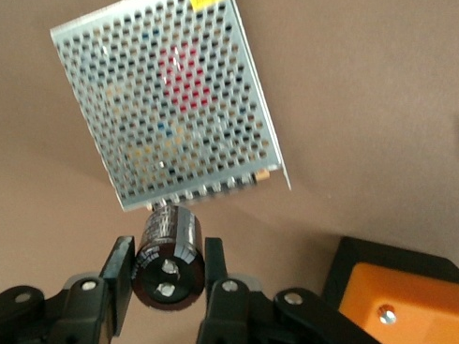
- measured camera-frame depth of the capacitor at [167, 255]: 0.143 metres
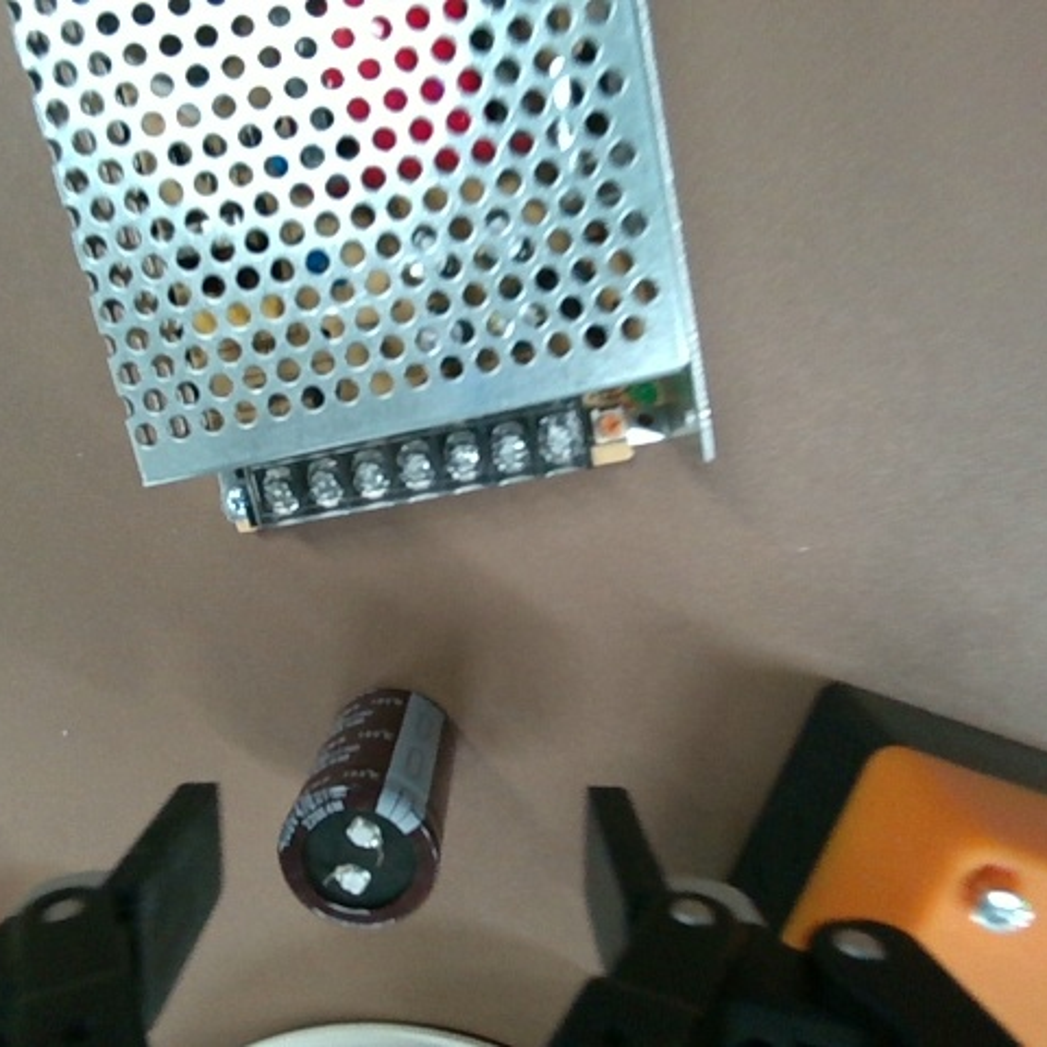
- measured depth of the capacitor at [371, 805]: 0.143 metres
